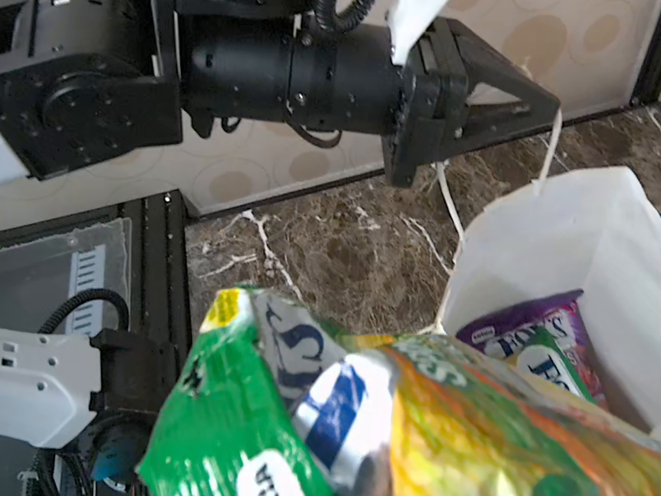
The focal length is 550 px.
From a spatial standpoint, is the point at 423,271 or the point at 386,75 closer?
the point at 386,75

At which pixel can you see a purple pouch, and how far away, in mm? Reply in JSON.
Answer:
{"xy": [532, 326], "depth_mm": 479}

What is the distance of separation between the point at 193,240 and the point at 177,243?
0.064 ft

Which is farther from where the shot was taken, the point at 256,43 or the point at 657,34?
the point at 657,34

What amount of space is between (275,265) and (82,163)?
43.1cm

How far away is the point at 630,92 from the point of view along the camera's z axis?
830mm

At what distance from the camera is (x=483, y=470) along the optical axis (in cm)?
8.7

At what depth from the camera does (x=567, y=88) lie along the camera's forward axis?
31.29 inches

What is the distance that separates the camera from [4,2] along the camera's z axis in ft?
0.861

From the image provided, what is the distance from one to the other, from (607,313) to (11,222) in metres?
0.712

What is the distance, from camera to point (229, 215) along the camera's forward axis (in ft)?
2.456

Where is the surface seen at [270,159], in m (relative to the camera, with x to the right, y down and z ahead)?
(-0.079, -0.117, 0.770)

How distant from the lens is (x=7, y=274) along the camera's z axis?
2.387ft

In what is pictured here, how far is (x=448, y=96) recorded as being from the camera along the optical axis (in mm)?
254

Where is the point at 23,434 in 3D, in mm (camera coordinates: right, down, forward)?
(-212, 118, 439)

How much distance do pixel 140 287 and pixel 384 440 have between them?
0.643m

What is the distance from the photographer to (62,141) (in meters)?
0.254

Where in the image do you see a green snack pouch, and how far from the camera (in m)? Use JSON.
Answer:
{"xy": [462, 445], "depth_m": 0.089}

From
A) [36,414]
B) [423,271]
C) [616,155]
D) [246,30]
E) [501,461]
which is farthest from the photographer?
[616,155]
